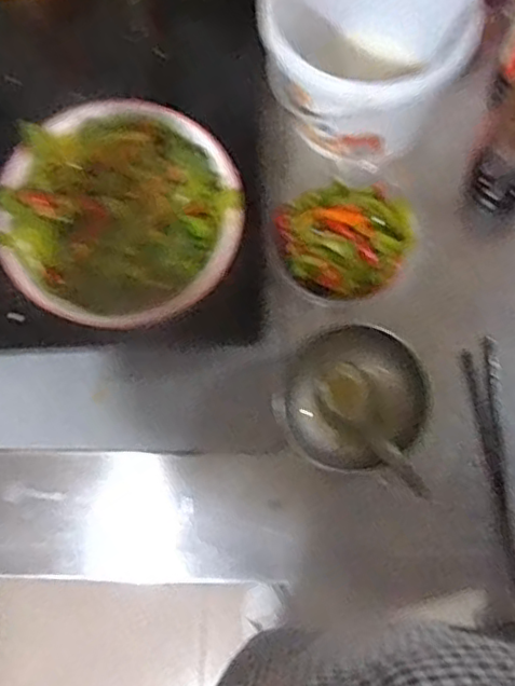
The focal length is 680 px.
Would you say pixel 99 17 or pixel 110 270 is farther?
pixel 99 17

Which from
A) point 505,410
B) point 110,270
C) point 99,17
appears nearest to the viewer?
point 110,270

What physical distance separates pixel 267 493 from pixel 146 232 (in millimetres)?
253

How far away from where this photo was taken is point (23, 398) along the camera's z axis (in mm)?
629

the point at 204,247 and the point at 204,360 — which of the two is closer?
the point at 204,247

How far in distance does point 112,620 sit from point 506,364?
974 mm

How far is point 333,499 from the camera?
23.80 inches

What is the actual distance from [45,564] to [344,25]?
1.845 ft

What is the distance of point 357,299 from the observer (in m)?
0.617

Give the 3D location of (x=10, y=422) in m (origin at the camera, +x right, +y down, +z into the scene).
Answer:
(-0.225, 0.073, 0.634)

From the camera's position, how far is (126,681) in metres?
1.282

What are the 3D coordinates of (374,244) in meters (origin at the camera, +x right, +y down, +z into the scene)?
(0.107, -0.090, 0.620)

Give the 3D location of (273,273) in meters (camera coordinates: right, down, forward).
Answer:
(0.015, -0.063, 0.621)

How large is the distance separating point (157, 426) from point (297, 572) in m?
0.183

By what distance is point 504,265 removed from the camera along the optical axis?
638 mm

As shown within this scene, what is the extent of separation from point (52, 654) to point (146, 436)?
875 millimetres

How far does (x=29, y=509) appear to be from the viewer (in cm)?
62.7

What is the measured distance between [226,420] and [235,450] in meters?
0.029

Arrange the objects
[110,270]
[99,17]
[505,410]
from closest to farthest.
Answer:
[110,270], [505,410], [99,17]

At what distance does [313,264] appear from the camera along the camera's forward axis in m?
0.621

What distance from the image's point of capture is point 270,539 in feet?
2.002

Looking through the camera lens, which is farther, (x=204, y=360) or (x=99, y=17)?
(x=99, y=17)

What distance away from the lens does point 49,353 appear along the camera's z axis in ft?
2.052
